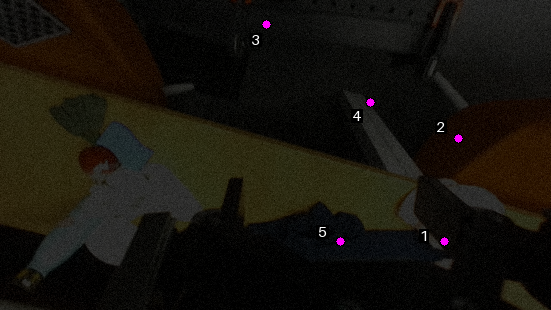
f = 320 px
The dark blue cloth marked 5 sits 30.5 inches from the camera.
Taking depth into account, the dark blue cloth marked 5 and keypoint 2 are 23.7 inches apart.
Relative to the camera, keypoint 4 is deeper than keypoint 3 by 37.2 inches.
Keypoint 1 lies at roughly 5.3 inches from the camera.
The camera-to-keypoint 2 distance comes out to 41.6 inches.
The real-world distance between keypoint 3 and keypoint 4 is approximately 41.1 inches.
